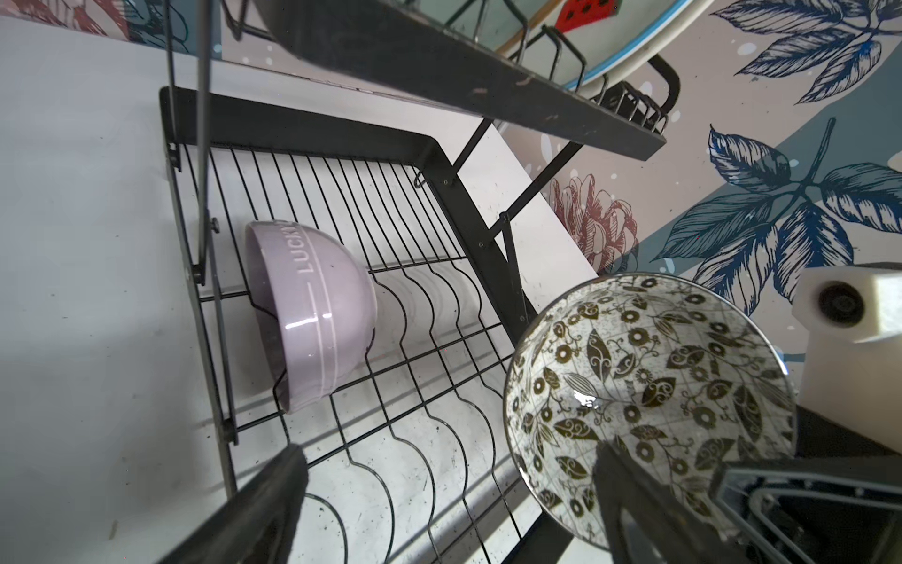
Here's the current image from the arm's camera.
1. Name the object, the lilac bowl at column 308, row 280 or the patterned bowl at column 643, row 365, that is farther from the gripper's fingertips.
the patterned bowl
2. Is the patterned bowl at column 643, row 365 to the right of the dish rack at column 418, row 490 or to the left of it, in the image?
right
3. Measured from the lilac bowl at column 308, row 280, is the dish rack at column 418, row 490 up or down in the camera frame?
down
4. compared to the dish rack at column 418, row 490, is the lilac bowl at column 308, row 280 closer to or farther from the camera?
closer
